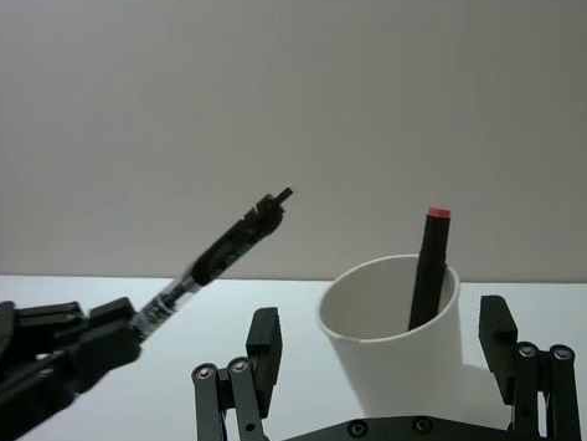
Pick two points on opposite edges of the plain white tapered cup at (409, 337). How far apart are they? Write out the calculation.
Actual size ≈ 7.7 cm
Edge pixels: (330, 340), (460, 336)
Apparent size = √((460 − 330)² + (340 − 336)²) = 130 px
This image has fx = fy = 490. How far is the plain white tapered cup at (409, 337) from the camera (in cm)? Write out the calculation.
Distance from the camera = focal length × actual size / apparent size = 490 × 7.7 / 130 = 29.0 cm
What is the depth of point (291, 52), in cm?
45.8
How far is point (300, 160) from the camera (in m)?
0.505
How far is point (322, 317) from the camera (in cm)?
30.2
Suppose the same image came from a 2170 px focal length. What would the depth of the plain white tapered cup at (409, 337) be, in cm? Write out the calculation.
Distance from the camera = focal length × actual size / apparent size = 2170 × 7.7 / 130 = 128.5 cm
